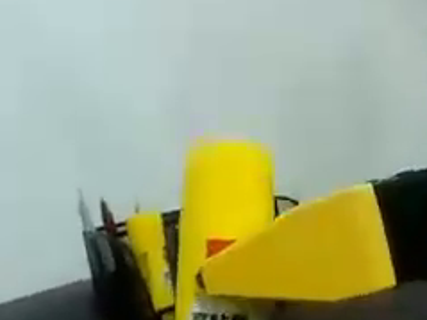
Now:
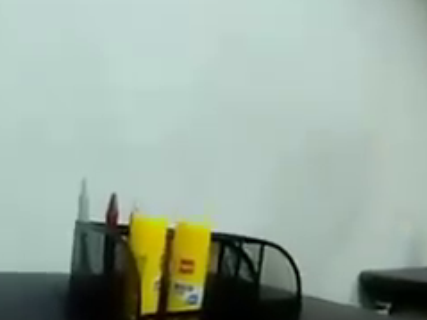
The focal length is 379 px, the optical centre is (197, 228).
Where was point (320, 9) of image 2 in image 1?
out of view
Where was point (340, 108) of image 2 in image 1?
[330, 34]
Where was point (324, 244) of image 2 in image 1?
[352, 173]
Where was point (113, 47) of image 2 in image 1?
[80, 46]
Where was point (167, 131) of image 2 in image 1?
[159, 109]
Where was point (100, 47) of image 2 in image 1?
[68, 50]
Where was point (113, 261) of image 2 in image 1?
[120, 264]
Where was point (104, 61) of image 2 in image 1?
[76, 63]
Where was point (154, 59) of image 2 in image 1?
[125, 44]
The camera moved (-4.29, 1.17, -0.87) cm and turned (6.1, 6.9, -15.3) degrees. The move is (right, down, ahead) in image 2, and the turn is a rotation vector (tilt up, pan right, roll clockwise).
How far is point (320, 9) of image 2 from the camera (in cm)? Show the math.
Match in image 1: out of view, so can't triangulate
Estimated depth ≈ 96.6 cm
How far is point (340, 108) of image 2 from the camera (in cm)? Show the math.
Match in image 1: (330, 34)
Lens distortion: too large to triangulate
Estimated depth ≈ 104.2 cm
